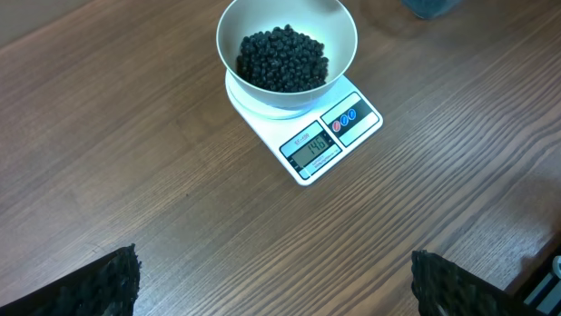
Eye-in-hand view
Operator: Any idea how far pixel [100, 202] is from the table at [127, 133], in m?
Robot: 0.101 metres or so.
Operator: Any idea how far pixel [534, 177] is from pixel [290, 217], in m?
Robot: 0.344 metres or so.
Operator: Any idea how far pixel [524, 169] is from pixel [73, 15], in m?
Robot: 0.731 metres or so.
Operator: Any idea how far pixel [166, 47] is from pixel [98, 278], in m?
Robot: 0.461 metres or so.
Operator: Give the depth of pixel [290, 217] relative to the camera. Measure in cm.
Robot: The depth is 38.1 centimetres.
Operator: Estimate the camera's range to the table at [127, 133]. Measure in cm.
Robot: Depth: 41.8 centimetres.
